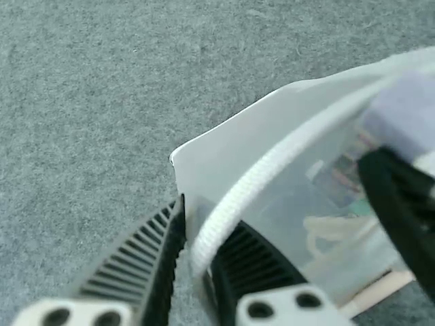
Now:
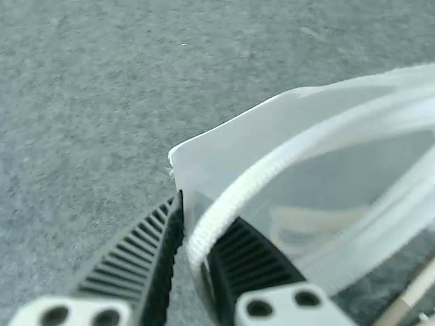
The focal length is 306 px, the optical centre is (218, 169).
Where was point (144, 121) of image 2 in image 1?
[110, 134]
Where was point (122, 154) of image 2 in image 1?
[94, 171]
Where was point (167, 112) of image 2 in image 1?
[131, 120]
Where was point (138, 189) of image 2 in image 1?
[116, 202]
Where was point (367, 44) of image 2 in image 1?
[314, 14]
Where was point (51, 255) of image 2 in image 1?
[42, 283]
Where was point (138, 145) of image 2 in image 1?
[109, 158]
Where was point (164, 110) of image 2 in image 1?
[127, 119]
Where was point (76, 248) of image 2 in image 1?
[65, 271]
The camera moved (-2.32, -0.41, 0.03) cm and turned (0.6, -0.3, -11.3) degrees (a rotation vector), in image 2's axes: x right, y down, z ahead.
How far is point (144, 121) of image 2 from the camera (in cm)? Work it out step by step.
Same point in image 1: (110, 134)
Lens distortion: small
With the camera's turn undone = (110, 134) rotated by (-0.6, 0.3, 11.3) degrees = (121, 117)
Parallax in x = 121 − 144 = -23 px
Pixels from centre = 121 − 218 = -97 px
Depth = (focal length × move right − pixels from centre × move ahead) ÷ parallax = (306 × (-2.32) − (-97) × 0.03) ÷ (-23) = (-709.92 − (-2.91)) ÷ (-23) = -707.01 ÷ (-23) = 30.7 cm
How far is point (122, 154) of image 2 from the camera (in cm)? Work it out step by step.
Same point in image 1: (94, 171)
Lens distortion: small
With the camera's turn undone = (94, 171) rotated by (-0.6, 0.3, 11.3) degrees = (98, 150)
Parallax in x = 98 − 122 = -24 px
Pixels from centre = 98 − 218 = -120 px
Depth = (focal length × move right − pixels from centre × move ahead) ÷ parallax = (306 × (-2.32) − (-120) × 0.03) ÷ (-24) = (-709.92 − (-3.6)) ÷ (-24) = -706.32 ÷ (-24) = 29.4 cm
